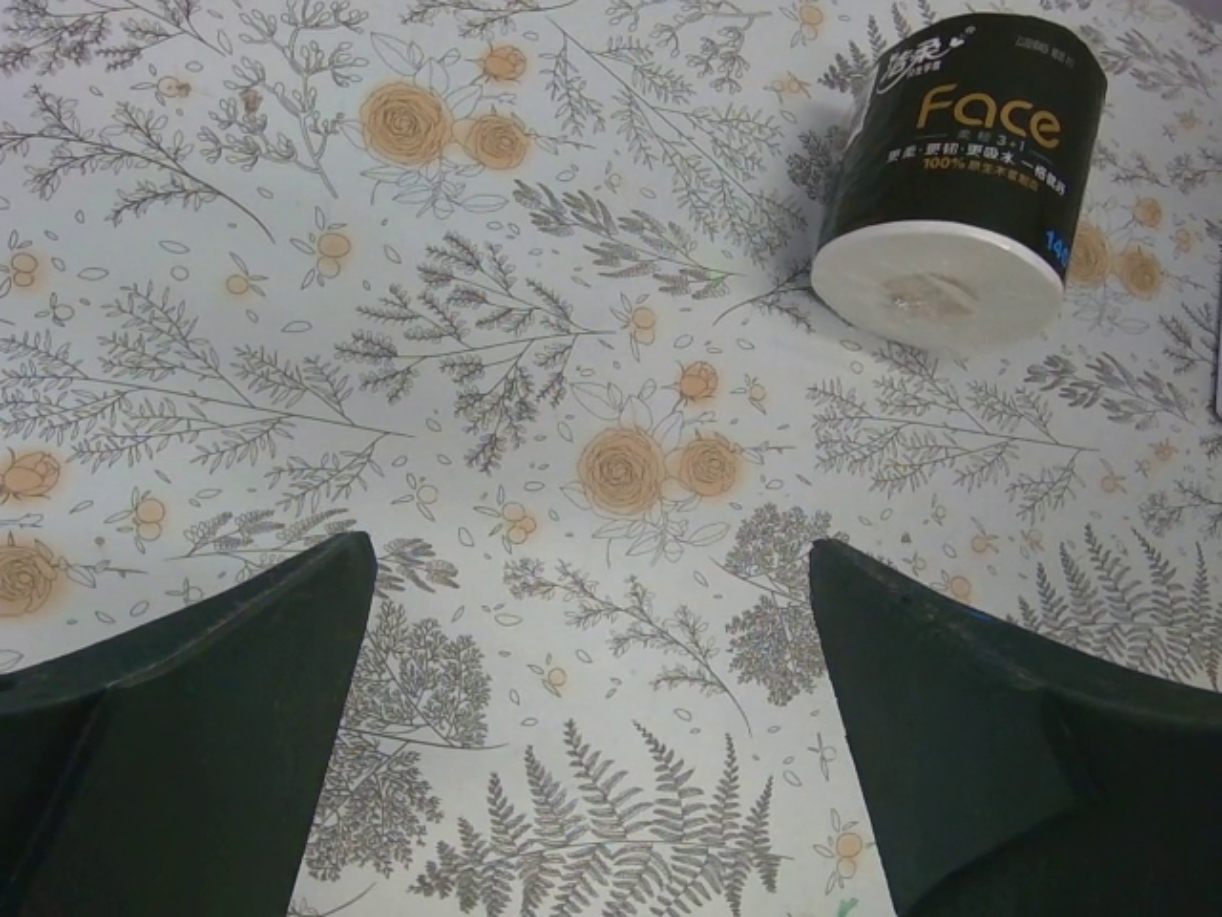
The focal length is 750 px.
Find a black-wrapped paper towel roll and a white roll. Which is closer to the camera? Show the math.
Black-wrapped paper towel roll: at (957, 201), depth: about 27.9 cm
White roll: at (930, 285), depth: about 30.9 cm
Comparison: 27.9 < 30.9
Closer to the camera: black-wrapped paper towel roll
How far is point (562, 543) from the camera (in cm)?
32.4
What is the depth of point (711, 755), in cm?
32.7
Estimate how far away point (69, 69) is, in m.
0.30
